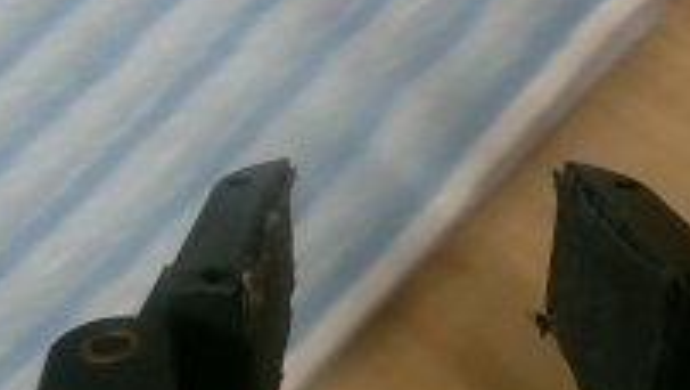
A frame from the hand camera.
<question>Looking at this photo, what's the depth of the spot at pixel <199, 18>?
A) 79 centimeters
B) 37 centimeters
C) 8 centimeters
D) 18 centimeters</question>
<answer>D</answer>
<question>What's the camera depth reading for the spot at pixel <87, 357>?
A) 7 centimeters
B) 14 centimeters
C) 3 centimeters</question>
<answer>A</answer>
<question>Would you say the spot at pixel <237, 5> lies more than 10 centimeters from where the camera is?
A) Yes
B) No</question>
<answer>A</answer>
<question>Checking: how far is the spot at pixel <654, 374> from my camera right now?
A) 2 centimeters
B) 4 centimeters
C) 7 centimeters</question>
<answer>C</answer>
